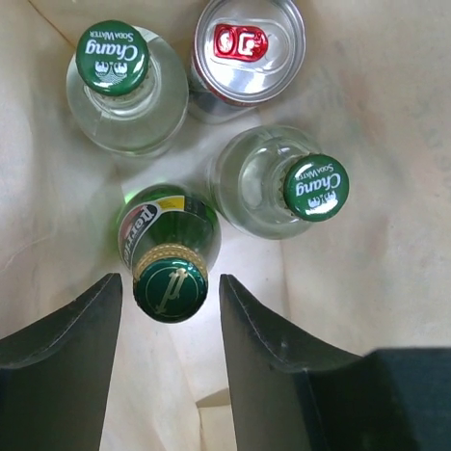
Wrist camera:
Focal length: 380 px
Quick one: tapping the can at (246,48) to move it nearer the green bottle at (164,226). right or left side, as seen in the image?
=> Right
If someone behind the camera can't find the green bottle at (164,226), should I say check to the left or right of the can at (246,48)?
=> Left
